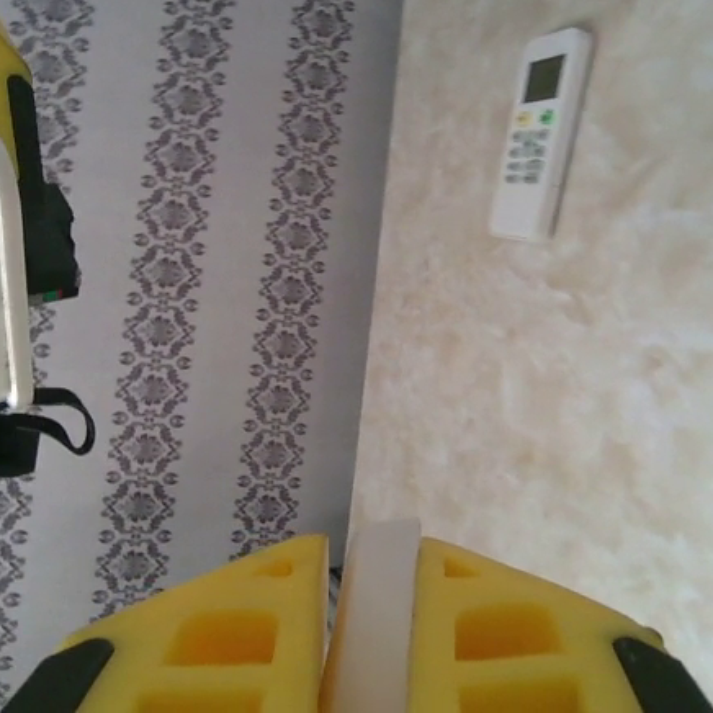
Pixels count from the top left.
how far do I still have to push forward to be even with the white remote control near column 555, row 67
362 mm along the approach axis.
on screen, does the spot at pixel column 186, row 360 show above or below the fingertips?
In the camera image, the spot at pixel column 186, row 360 is above the fingertips.
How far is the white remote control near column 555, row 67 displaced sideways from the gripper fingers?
Roughly 129 mm to the right.
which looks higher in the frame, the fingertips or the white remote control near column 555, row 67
The white remote control near column 555, row 67 is higher in the frame.
